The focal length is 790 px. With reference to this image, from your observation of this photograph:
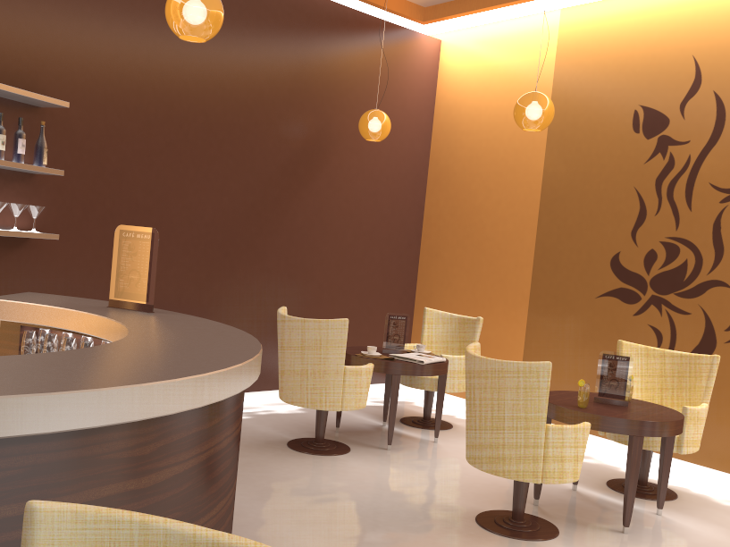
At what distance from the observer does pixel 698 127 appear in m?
6.30

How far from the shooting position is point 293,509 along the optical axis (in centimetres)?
447

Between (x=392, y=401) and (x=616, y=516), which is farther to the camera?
(x=392, y=401)

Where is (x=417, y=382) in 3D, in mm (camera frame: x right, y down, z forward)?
(455, 947, 6842)

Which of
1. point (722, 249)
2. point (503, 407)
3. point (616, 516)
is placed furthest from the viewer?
point (722, 249)

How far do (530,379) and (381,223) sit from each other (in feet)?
13.8

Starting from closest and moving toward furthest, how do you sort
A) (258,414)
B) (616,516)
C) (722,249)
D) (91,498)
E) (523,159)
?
(91,498)
(616,516)
(722,249)
(258,414)
(523,159)

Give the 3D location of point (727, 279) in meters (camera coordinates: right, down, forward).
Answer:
(2.75, 0.05, 6.05)

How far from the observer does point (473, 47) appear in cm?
817

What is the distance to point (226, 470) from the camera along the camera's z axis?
2714 mm

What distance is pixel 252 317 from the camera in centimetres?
717

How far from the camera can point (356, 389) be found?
18.5 feet

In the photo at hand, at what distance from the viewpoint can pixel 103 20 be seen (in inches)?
223

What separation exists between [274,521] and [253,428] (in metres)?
2.07

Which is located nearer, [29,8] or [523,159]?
[29,8]

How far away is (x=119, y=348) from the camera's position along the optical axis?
8.72 ft

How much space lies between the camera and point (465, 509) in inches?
188

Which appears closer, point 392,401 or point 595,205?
point 392,401

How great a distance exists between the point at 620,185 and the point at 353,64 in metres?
2.79

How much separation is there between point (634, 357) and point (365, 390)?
203 cm

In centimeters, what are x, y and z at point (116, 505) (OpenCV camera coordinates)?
(-67, 63, 212)

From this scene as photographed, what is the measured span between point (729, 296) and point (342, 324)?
2965 millimetres

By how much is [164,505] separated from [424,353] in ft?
14.5
